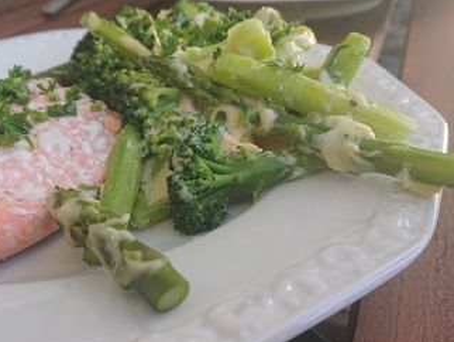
How wide do my fingers need to spread to hold the broccoli floret at (x=223, y=178) in m? Return JSON.
Answer: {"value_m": 0.037}
Whats the length of the asparagus spear at (x=262, y=78)
In m, please. Return JSON.
Answer: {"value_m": 0.147}
If I'm looking through this camera, how far away is the broccoli floret at (x=223, y=178) in m? Return JSON.
Answer: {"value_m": 0.331}
What is the depth value of the asparagus spear at (x=262, y=78) in m? Return JSON.
Answer: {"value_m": 0.357}
